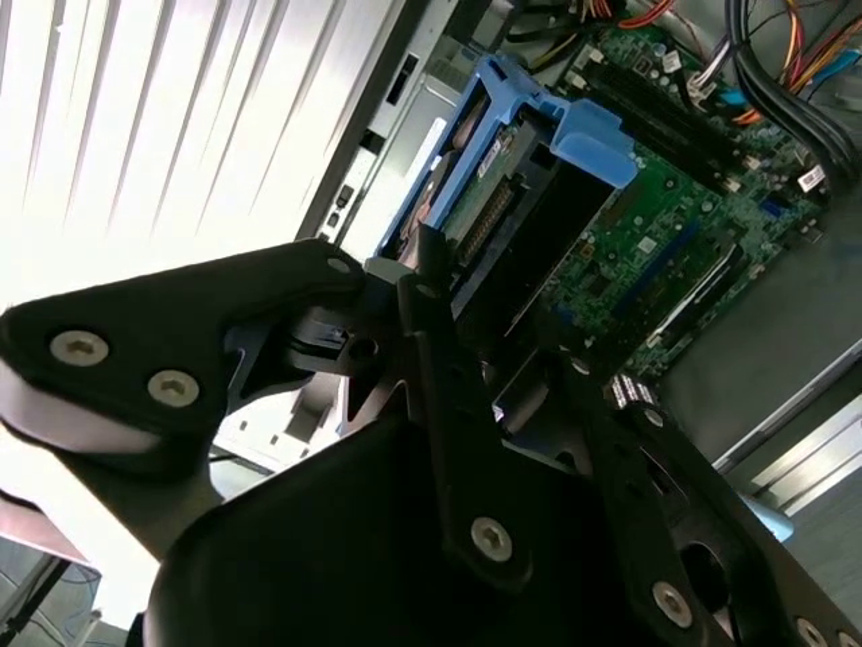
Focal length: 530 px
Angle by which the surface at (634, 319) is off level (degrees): 90
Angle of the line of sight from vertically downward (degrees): 30
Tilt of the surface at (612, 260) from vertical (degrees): 89
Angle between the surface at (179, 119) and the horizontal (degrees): 0
